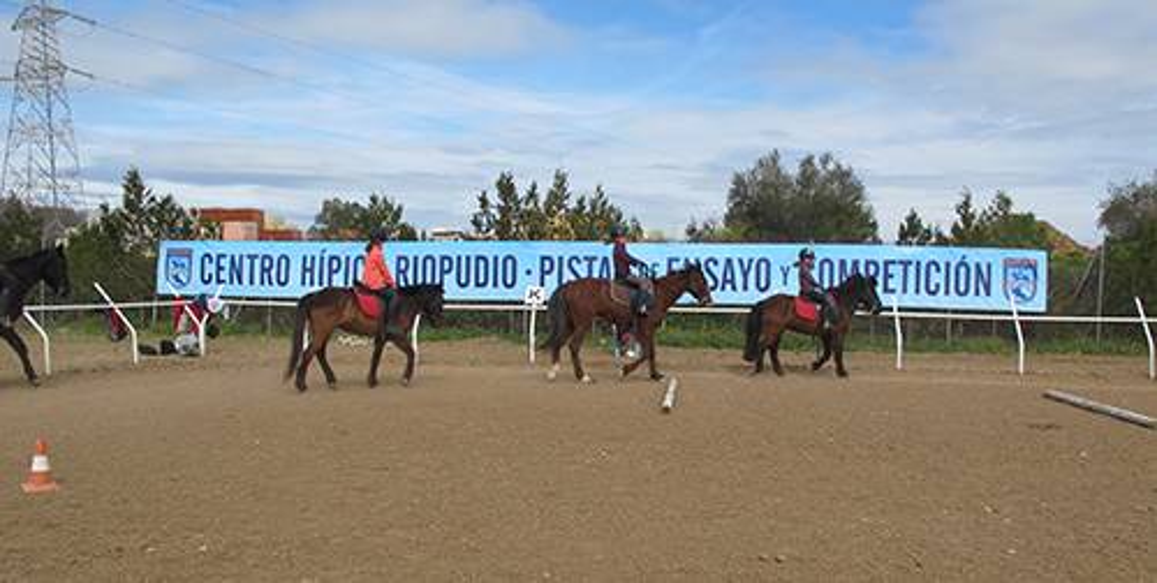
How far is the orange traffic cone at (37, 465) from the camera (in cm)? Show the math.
Opposite edges: (38, 438), (51, 491)
Real span ≈ 39.5 cm
Span in pixels = √((51 − 38)² + (491 − 438)²) = 55 px
Focal length ≈ 1050 px
Depth = focal length × real span ÷ span in pixels = 1050 × 39.5 ÷ 55 = 754.1 cm
